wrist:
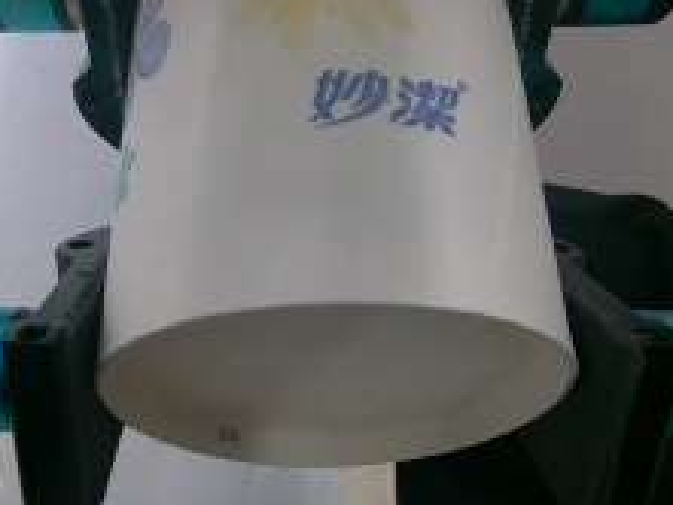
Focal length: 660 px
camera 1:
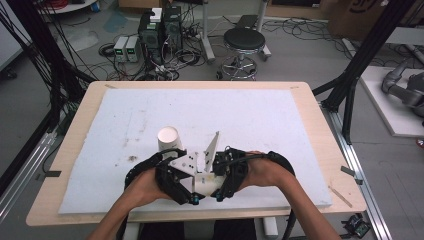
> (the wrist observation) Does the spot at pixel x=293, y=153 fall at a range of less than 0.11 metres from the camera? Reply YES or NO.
YES
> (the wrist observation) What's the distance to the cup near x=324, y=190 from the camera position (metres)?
0.062 metres
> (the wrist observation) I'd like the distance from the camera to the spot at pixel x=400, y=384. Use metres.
0.080 metres
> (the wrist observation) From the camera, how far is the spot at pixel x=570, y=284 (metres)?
0.087 metres
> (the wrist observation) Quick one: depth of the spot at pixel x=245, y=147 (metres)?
0.064 metres
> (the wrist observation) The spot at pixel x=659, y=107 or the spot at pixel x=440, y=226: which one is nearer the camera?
the spot at pixel x=440, y=226
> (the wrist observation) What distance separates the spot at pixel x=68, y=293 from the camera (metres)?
0.076 metres
